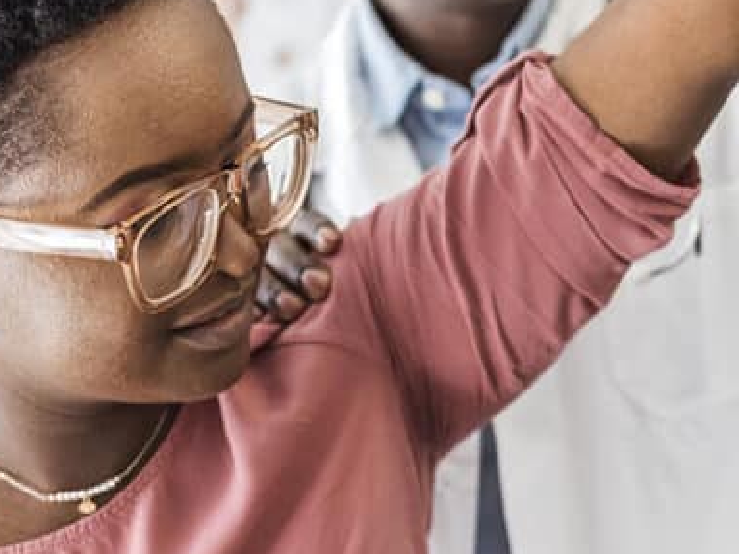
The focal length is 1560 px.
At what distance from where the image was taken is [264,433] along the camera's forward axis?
0.90 meters

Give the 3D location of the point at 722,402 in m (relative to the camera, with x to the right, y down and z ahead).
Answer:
(0.30, 0.11, 1.33)

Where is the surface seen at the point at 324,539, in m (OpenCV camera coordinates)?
(-0.03, 0.15, 0.88)

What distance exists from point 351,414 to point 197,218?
17 centimetres

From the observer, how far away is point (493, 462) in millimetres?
1306

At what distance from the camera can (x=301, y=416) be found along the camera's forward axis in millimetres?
911

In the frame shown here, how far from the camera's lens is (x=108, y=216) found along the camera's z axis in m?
0.82

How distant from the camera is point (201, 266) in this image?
0.83 metres

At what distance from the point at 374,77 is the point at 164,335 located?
22.6 inches

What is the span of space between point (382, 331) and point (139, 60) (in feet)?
0.84

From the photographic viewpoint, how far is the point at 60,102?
0.81 meters

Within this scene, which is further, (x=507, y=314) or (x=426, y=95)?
(x=426, y=95)

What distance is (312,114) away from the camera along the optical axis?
3.03ft

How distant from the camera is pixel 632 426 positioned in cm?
133

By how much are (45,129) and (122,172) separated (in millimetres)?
46

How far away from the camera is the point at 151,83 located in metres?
0.81

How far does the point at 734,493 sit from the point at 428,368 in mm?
473

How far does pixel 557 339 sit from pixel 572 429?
40 cm

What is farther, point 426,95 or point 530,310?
point 426,95

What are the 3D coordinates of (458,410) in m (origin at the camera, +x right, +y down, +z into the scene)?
(0.06, 0.08, 0.98)

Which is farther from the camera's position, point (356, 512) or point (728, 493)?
point (728, 493)
